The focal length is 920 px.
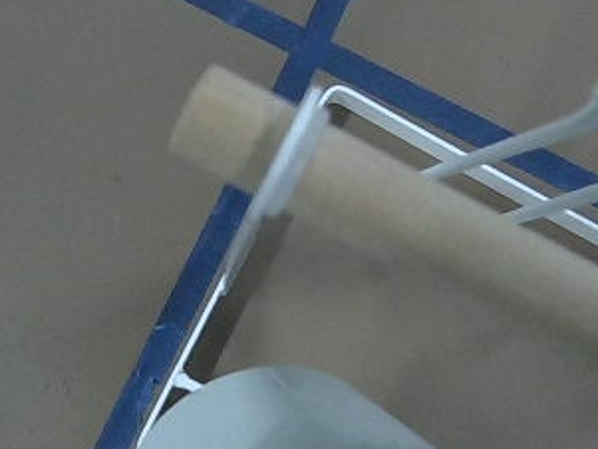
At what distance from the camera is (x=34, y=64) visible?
298 millimetres

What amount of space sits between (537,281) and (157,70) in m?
0.21

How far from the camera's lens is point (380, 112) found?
0.995 feet

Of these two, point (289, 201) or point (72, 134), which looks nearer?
point (289, 201)

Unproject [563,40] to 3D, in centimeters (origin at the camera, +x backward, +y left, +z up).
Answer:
(-31.6, -8.7, 6.0)

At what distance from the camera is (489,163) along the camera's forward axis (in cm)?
30.6

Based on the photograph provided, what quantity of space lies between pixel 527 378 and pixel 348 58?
0.389ft

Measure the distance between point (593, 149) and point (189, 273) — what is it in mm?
138

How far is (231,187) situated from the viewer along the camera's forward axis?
298 mm

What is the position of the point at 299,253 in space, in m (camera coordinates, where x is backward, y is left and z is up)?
(-0.296, 0.000, -0.009)

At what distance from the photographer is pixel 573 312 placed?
0.393 feet

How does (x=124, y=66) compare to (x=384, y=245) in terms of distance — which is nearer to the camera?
(x=384, y=245)

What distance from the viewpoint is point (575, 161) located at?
1.018ft

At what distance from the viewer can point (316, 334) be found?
0.960ft

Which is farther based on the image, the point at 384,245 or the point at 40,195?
the point at 40,195

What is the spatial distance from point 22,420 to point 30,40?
122mm

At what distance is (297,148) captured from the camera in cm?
11.9
